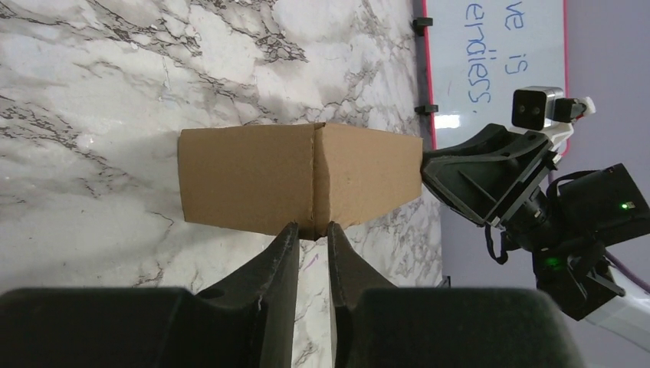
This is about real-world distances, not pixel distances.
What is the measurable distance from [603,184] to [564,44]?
0.472 meters

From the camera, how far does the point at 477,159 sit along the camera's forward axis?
11.46 inches

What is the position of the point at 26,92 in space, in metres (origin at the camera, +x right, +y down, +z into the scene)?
(-0.119, -0.038, 0.130)

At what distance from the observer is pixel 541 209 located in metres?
0.333

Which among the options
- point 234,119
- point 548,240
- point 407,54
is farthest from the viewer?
point 407,54

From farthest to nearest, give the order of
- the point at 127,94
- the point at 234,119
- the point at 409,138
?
the point at 409,138 → the point at 234,119 → the point at 127,94

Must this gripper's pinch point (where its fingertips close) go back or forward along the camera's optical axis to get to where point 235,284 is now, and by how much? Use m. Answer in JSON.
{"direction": "back", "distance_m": 0.069}

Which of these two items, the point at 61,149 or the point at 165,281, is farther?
the point at 165,281

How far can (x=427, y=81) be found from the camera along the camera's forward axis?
0.642 m

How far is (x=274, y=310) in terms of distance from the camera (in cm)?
7.0

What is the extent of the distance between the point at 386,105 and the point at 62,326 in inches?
19.02

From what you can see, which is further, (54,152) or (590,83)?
(590,83)

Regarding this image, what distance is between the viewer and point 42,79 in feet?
0.440

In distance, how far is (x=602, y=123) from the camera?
2.150ft

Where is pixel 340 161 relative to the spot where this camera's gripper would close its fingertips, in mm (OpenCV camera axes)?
(13, -31, 7)

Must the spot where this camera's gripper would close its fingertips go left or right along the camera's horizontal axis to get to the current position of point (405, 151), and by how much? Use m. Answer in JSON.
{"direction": "right", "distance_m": 0.065}

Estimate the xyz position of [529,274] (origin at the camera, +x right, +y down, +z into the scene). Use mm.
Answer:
(456, 197, 747)

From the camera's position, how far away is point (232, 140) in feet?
0.531

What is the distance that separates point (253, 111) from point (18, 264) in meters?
0.156

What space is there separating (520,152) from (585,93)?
0.533 metres

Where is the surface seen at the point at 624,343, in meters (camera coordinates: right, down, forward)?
(0.598, 0.315, 0.665)

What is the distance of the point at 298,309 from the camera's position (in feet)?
0.947

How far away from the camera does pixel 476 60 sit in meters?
0.616

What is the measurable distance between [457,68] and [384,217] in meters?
0.338

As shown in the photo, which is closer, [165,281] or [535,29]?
[165,281]

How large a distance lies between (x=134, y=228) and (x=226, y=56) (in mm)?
124

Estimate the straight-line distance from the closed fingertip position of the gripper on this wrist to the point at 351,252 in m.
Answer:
0.045
